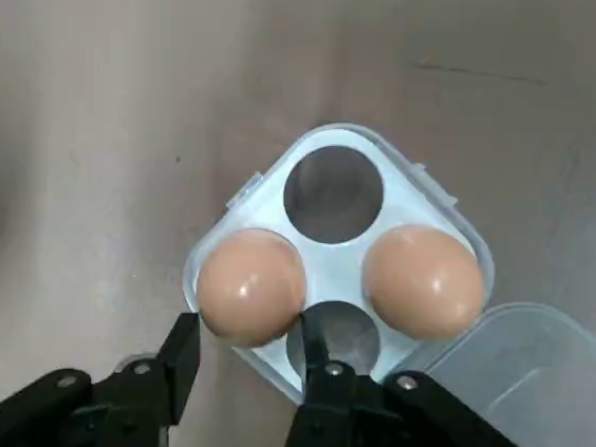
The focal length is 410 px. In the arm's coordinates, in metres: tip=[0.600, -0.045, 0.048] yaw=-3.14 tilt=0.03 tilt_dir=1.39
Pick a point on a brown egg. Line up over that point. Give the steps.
Brown egg: pixel (252, 291)
Where the gripper would land: (251, 339)
Offset right in the picture ~ 0.001 m
Offset up in the picture ~ 0.024 m
Picture right, in the arm's axes = (cos(yaw), sin(yaw)) = (cos(-3.14), sin(-3.14)) = (-1.000, -0.002)
Picture up, in the arm's axes = (-sin(yaw), cos(yaw)) = (0.002, -1.000)
Move = offset right * picture right + offset up * picture up = 0.001 * (-1.000, -0.002) + 0.024 * (0.002, -1.000) = (-0.001, -0.024) m
Goal = tip + move = (0.600, -0.045) + (-0.001, -0.024) = (0.599, -0.069) m
Length of the move = sqrt((-0.001)**2 + (-0.024)**2) = 0.024 m
Lined up already (within 0.02 m)? 0.024 >= 0.02, so no
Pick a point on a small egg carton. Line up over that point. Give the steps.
Small egg carton: pixel (342, 187)
Where the gripper would land: (251, 339)
Offset right in the picture ~ 0.040 m
Offset up in the picture ~ 0.053 m
Picture right, in the arm's axes = (cos(yaw), sin(yaw)) = (cos(-3.14), sin(-3.14)) = (-1.000, -0.002)
Picture up, in the arm's axes = (-sin(yaw), cos(yaw)) = (0.002, -1.000)
Move = offset right * picture right + offset up * picture up = 0.040 * (-1.000, -0.002) + 0.053 * (0.002, -1.000) = (-0.040, -0.053) m
Goal = tip + move = (0.600, -0.045) + (-0.040, -0.053) = (0.560, -0.098) m
Length of the move = sqrt((-0.040)**2 + (-0.053)**2) = 0.066 m
Lined up already (within 0.02 m)? 0.066 >= 0.02, so no
